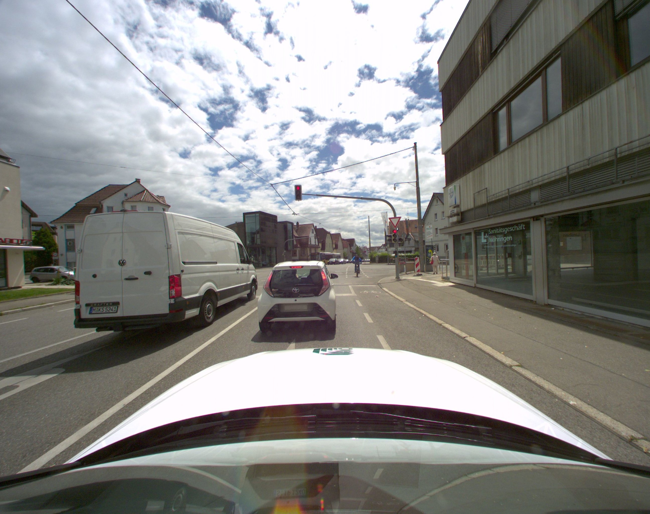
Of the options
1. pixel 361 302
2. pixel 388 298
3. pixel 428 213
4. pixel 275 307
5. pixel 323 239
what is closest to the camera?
pixel 275 307

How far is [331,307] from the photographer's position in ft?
16.0

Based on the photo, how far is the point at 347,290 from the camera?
36.7 ft

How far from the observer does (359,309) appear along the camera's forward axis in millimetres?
7107

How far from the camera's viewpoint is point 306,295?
191 inches

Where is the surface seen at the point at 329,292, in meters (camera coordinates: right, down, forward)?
(0.01, 0.75, 5.05)

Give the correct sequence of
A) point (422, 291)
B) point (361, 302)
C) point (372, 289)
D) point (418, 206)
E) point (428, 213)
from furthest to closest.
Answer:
point (428, 213) → point (418, 206) → point (372, 289) → point (422, 291) → point (361, 302)

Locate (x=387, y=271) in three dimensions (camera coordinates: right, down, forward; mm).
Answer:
(6079, 1656, 25483)

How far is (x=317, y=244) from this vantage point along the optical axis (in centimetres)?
6902

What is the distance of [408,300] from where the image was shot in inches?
329

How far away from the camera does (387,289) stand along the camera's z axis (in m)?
11.2

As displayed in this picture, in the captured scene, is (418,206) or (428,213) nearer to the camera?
(418,206)

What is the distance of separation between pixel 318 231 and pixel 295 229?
14786mm

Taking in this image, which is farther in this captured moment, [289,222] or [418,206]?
[289,222]

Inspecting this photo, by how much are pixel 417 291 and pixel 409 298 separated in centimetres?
145

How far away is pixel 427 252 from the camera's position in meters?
24.1

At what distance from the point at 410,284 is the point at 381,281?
9.35 ft

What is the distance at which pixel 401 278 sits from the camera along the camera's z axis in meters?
15.1

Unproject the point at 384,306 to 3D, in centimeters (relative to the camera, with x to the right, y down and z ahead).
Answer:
(173, 159, 768)

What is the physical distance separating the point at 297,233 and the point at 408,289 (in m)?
55.9

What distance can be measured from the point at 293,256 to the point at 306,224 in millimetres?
10166

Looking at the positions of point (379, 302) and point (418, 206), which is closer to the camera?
point (379, 302)

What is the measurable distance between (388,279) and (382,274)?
614 cm
